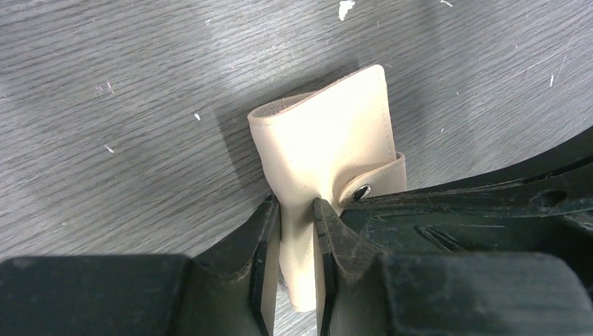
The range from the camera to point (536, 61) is 217 mm.
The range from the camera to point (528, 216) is 105 mm.
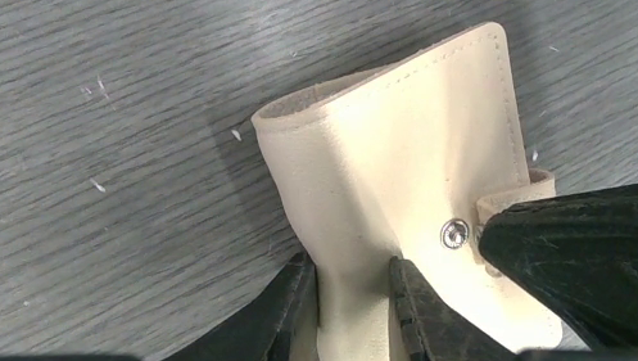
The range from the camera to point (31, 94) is 126 mm.
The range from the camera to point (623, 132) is 184 mm.
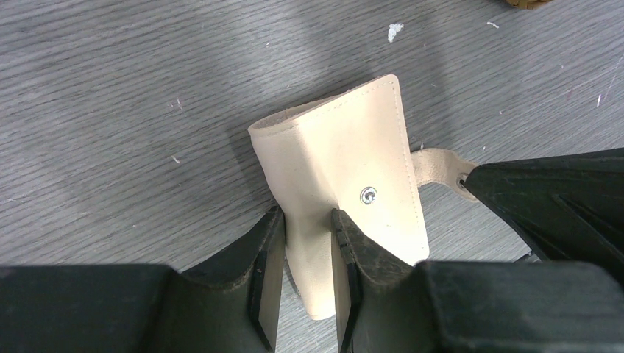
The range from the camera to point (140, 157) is 126 mm.
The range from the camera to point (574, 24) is 198 mm.
